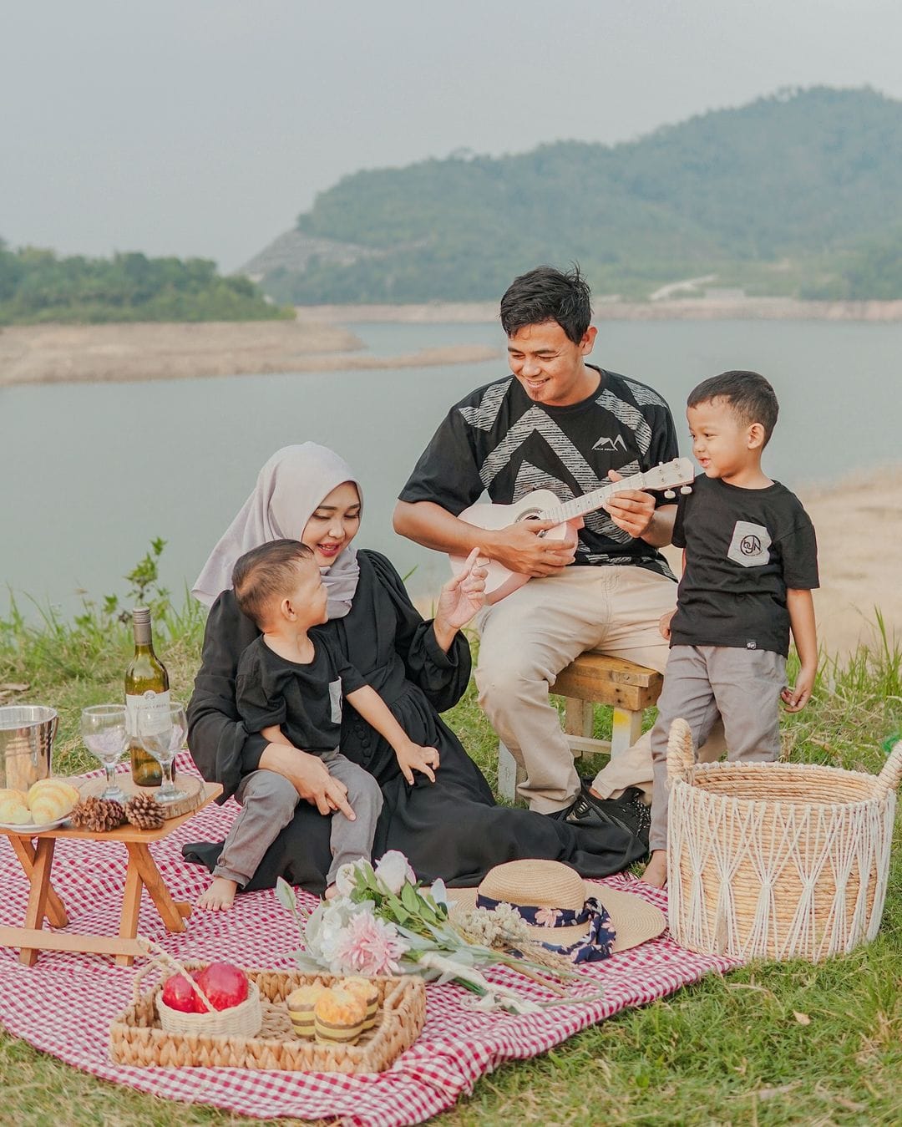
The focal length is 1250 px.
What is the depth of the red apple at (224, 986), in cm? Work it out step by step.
Opposite edges: (211, 963), (236, 1006)
Real size ≈ 11.2 cm
Size in pixels = √((236 − 211)² + (1006 − 963)²) = 50 px
Distance from the camera = focal length × real size ÷ size in pixels = 1250 × 11.2 ÷ 50 = 280.0 cm
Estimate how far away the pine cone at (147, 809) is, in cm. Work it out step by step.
Opposite edges: (124, 812), (165, 812)
Real size ≈ 10.2 cm
Size in pixels = 165 − 124 = 41 px
Distance from the camera = focal length × real size ÷ size in pixels = 1250 × 10.2 ÷ 41 = 311.0 cm
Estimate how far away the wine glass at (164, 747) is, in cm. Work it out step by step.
Opposite edges: (160, 696), (165, 806)
Real size ≈ 29.1 cm
Size in pixels = √((165 − 160)² + (806 − 696)²) = 110 px
Distance from the camera = focal length × real size ÷ size in pixels = 1250 × 29.1 ÷ 110 = 330.7 cm
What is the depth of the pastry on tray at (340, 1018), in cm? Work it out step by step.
Opposite edges: (340, 985), (340, 1043)
Real size ≈ 12.5 cm
Size in pixels = 1043 − 985 = 58 px
Distance from the camera = focal length × real size ÷ size in pixels = 1250 × 12.5 ÷ 58 = 269.4 cm
